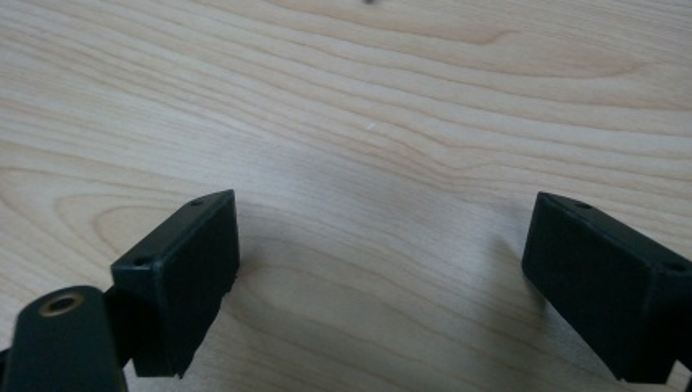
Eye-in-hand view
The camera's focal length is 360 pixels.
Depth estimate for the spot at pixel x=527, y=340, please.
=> Roughly 4 inches from the viewpoint.
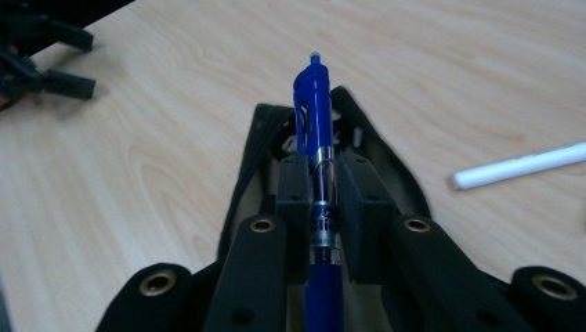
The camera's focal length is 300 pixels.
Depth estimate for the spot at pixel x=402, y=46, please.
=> Roughly 12 inches from the viewpoint.
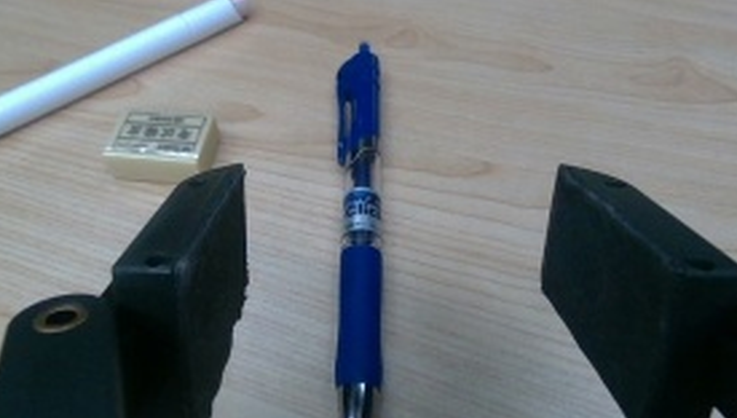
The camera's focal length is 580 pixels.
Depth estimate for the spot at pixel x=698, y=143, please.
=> Roughly 8 inches from the viewpoint.
